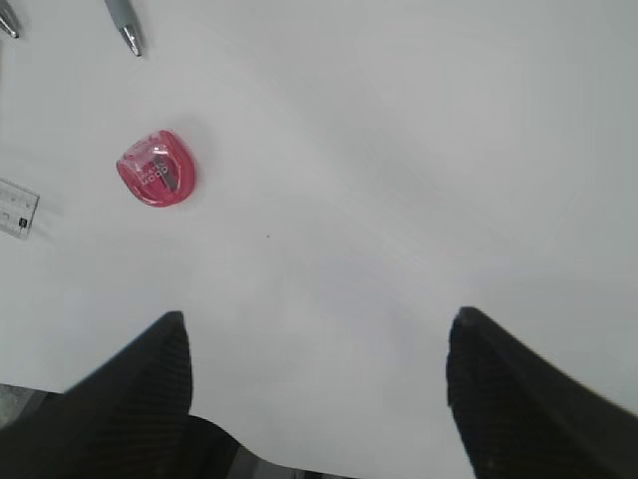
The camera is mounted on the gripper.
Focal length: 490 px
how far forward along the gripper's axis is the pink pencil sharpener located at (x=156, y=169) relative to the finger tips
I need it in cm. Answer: 16.9 cm
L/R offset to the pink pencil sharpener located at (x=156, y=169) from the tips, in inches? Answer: 3.5 in to the left
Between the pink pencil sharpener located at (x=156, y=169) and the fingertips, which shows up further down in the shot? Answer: the fingertips
